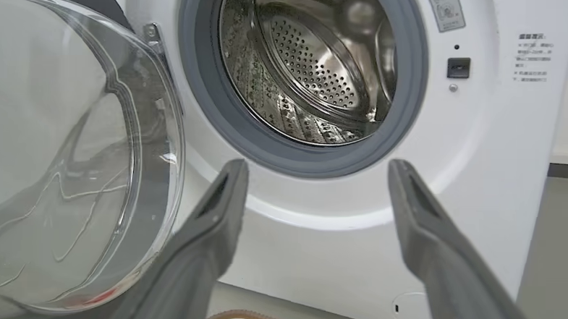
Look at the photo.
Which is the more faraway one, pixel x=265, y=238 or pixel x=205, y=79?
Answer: Pixel x=265, y=238.
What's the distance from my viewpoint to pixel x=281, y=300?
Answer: 723 millimeters.
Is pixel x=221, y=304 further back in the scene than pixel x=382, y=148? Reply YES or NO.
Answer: YES.
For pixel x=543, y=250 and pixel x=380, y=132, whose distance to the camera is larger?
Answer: Pixel x=543, y=250.
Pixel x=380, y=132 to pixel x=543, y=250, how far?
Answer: 560 millimeters.
